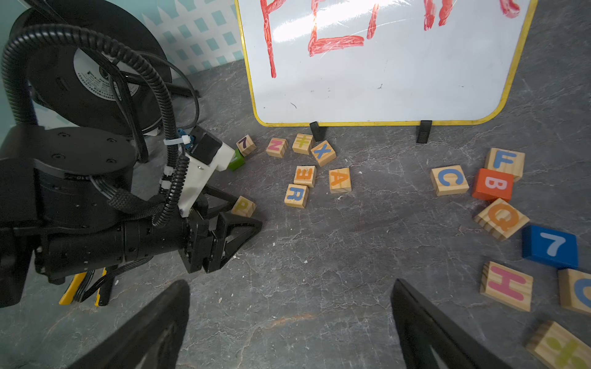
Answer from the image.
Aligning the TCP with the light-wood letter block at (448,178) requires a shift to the right.
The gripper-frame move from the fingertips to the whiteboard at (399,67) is 0.138 m right, 0.089 m up and 0.239 m forward.
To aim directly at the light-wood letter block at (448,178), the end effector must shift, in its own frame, down.
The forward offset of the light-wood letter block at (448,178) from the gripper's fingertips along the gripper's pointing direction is 0.160 m.
